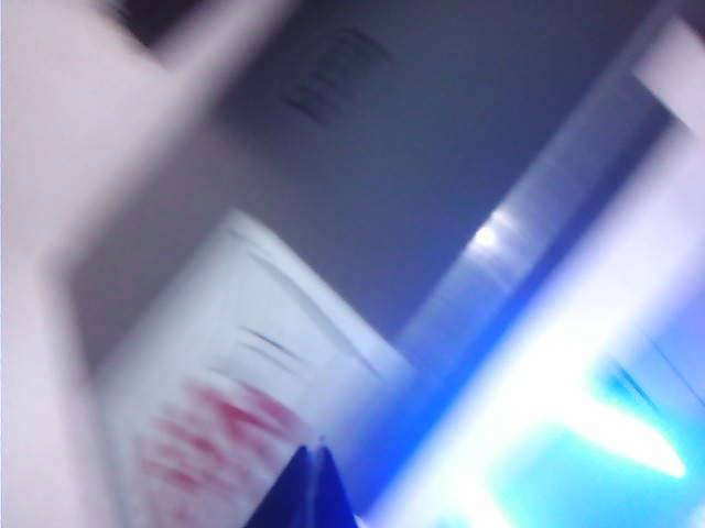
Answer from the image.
Quick one: depth of point column 44, row 508? A rough figure will do. Tell me briefly. -> I'd say 11 inches.
If I'm looking through this camera, how far away is point column 210, row 185? A rough figure will do. Tell me briefly. -> Roughly 11 inches from the viewpoint.
Is point column 30, row 265 nearer than 30 inches to the camera or not? -> yes
How far away does point column 568, row 345 sit from the point where this was shot? A rough figure will do. Tell me briefly. -> 12 inches, roughly.
